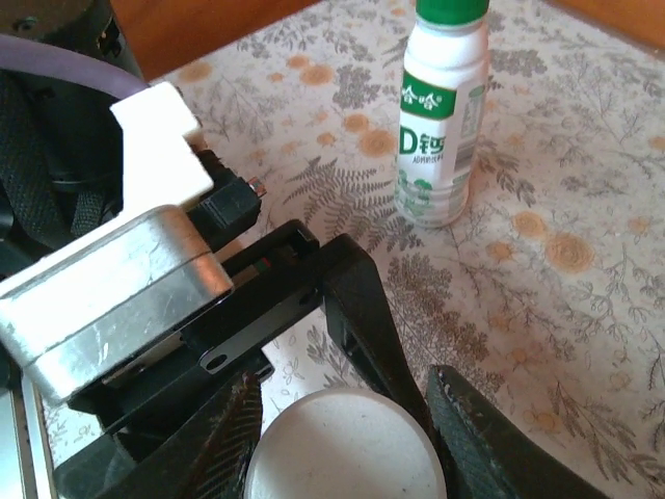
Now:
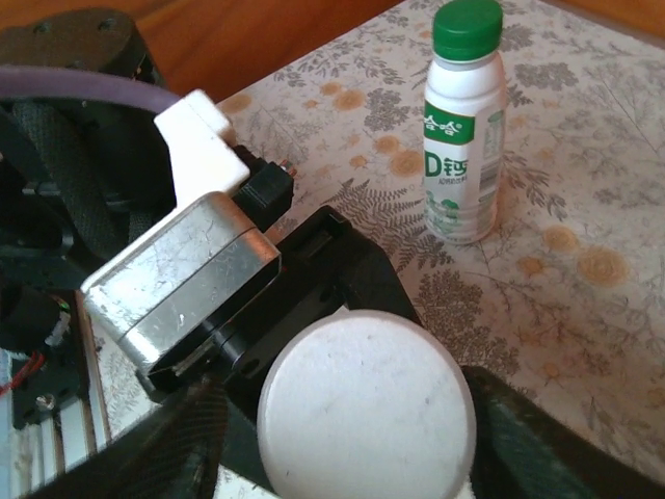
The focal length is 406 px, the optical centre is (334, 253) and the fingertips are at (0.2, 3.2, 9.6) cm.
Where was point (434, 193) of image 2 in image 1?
[408, 173]
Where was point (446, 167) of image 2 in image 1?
[422, 145]
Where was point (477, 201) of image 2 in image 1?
[451, 182]
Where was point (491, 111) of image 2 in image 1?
[473, 85]
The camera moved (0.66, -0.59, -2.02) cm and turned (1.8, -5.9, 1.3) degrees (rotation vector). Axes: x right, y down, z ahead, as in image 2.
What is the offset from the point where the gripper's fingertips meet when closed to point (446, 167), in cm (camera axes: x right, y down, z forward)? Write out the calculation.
Match in image 1: (422, 145)
Lens distortion: small
With the camera's turn undone = (422, 145) rotated by (-1.8, 5.9, -1.3) degrees = (464, 153)
Disparity in x = 464 - 446 = 18 px
Pixels from centre = 464 - 334 = 130 px
Depth = (focal length × move right - pixels from centre × move ahead) / disparity = (406 × 0.66 - 130 × (-2.02)) / 18 = (267.96 - (-262.6)) / 18 = 530.56 / 18 = 29.5 cm
Right of the camera = (x - centre x) × depth / focal length = (446 - 334) × 29.5 / 406 = 8.1 cm
Down from the camera = (y - centre y) × depth / focal length = (167 - 253) × 29.5 / 406 = -6.2 cm
Offset = (right, down, depth) - fingertips = (8.1, -6.2, 29.5) - (0.2, 3.2, 9.6) = (7.9, -9.4, 19.9) cm
Between the fingers? no
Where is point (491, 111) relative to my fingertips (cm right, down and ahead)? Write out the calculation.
Match in image 1: (473, 85)
Lens distortion: small
With the camera's turn undone = (473, 85) rotated by (-1.8, 5.9, -1.3) degrees = (516, 90)
Disparity in x = 516 - 491 = 25 px
Pixels from centre = 516 - 334 = 182 px
Depth = (focal length × move right - pixels from centre × move ahead) / disparity = (406 × 0.66 - 182 × (-2.02)) / 25 = (267.96 - (-367.64)) / 25 = 635.6 / 25 = 25.4 cm
Right of the camera ≈ 10.0 cm
Down from the camera ≈ -8.9 cm
Offset = (right, down, depth) - fingertips = (10.0, -8.9, 25.4) - (0.2, 3.2, 9.6) = (9.8, -12.1, 15.8) cm
Between the fingers? no
